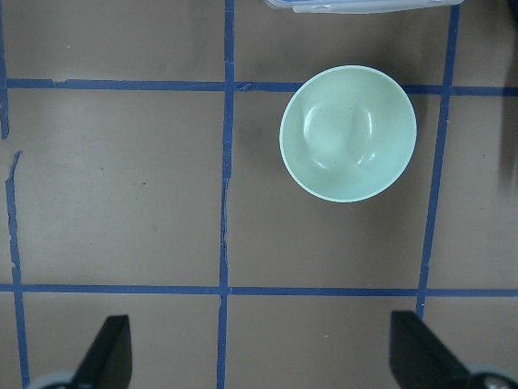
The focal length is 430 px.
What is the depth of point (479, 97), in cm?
46.7
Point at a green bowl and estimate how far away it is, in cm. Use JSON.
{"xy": [347, 133], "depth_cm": 47.1}
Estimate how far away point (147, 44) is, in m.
0.454
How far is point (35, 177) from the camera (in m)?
0.481
